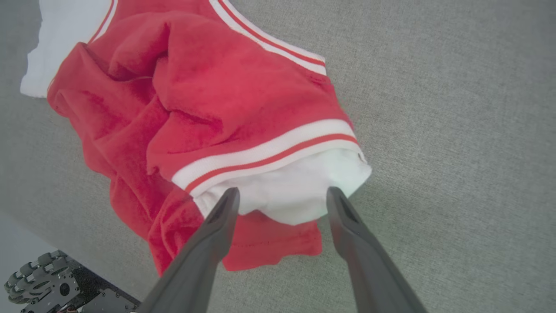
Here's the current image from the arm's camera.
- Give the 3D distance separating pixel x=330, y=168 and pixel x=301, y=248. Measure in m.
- 0.069 m.
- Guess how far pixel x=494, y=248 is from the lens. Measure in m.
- 0.152 m.
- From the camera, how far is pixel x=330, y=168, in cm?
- 11.9 cm.
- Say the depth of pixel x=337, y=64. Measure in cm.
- 18.6 cm.
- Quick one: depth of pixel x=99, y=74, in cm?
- 16.5 cm.
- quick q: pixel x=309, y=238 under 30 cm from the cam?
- Yes.
